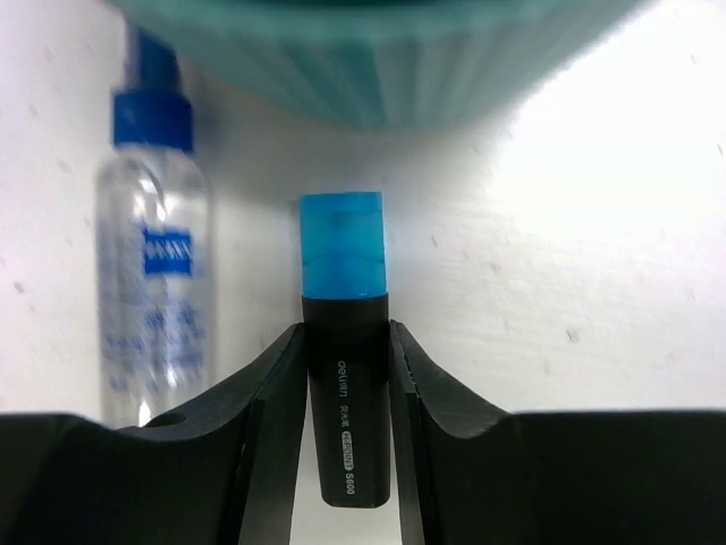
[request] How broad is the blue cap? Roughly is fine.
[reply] Around 1 inch, I'd say.
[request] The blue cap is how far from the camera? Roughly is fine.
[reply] Around 5 inches.
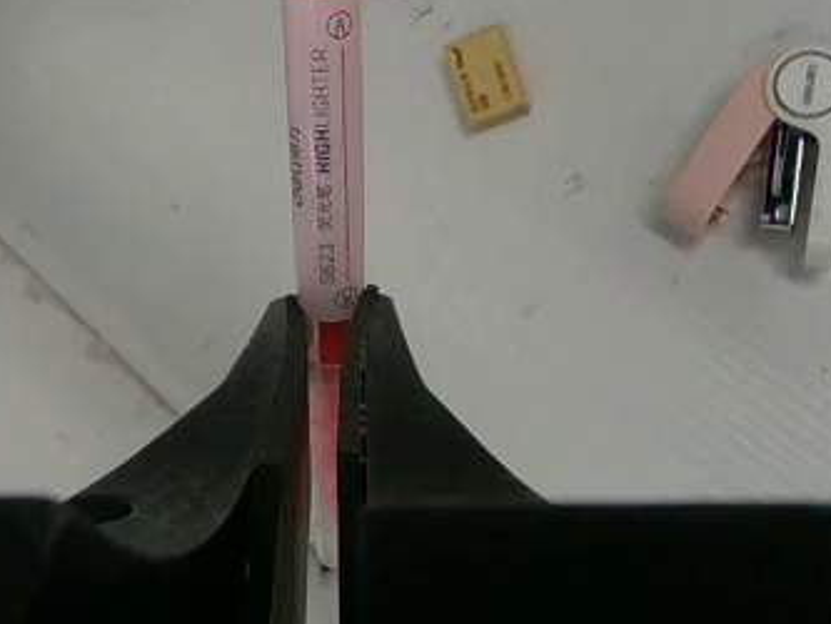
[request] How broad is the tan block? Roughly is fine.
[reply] Around 1 inch, I'd say.
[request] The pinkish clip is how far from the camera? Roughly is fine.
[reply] Around 12 inches.
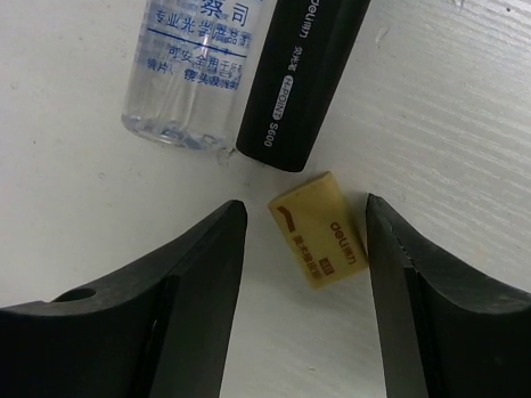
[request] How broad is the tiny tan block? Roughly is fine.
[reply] Around 1 inch, I'd say.
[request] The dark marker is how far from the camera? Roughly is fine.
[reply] Around 5 inches.
